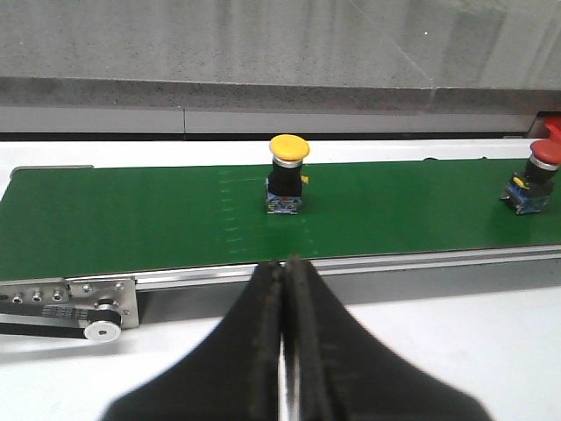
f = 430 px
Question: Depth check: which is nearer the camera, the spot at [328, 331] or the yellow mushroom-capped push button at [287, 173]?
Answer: Closer: the spot at [328, 331]

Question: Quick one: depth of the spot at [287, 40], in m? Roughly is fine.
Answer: I'd estimate 0.76 m.

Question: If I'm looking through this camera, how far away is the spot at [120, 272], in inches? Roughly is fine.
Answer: I'd say 14 in.

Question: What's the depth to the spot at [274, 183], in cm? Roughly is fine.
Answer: Maybe 41 cm.

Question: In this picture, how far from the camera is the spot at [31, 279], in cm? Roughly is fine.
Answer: I'd estimate 34 cm.

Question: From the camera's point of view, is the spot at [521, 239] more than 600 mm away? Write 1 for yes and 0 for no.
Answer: 0

